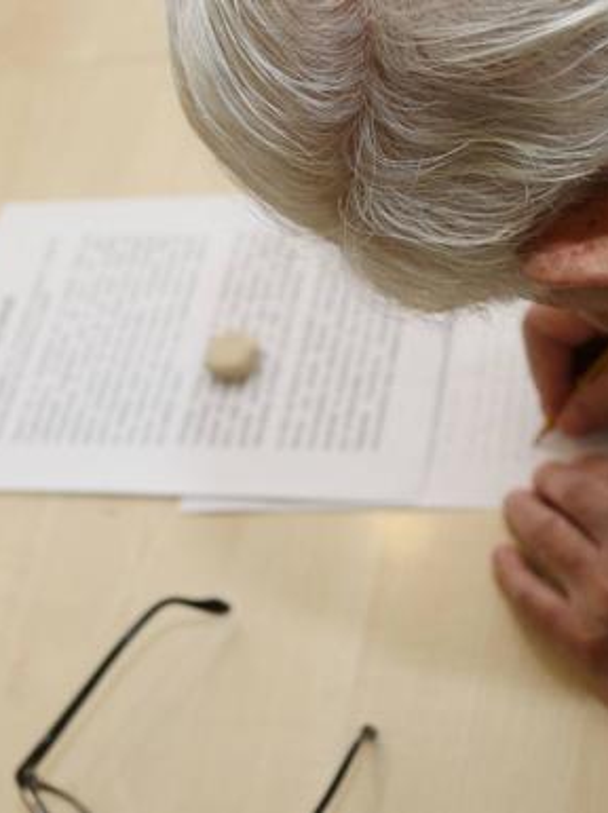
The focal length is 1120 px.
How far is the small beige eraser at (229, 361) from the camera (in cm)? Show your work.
Edges: (204, 357), (261, 357)
Actual size ≈ 4.5 cm
Size in pixels = 261 - 204 = 57 px
Depth = focal length · actual size / size in pixels = 1120 · 4.5 / 57 = 88.4 cm
